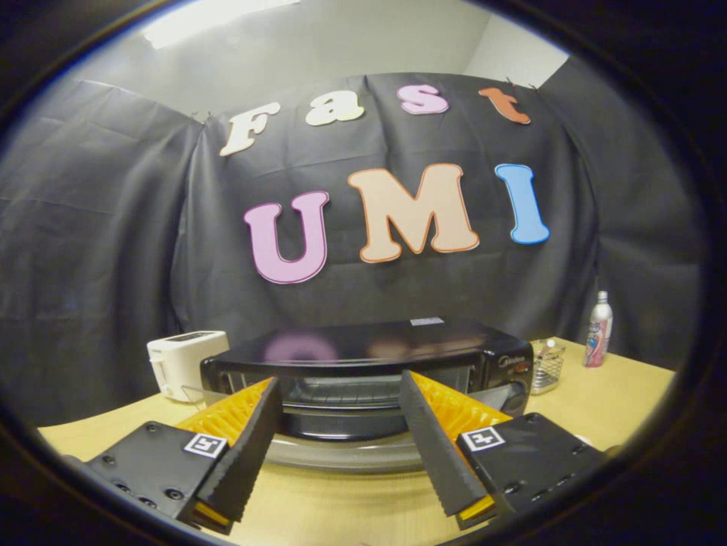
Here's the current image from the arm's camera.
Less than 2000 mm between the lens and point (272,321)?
Yes
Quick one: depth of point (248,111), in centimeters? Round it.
82 cm
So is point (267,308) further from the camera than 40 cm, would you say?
Yes
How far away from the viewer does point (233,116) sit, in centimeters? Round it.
83 cm
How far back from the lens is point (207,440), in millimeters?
55 mm
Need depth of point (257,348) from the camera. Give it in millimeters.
271 mm
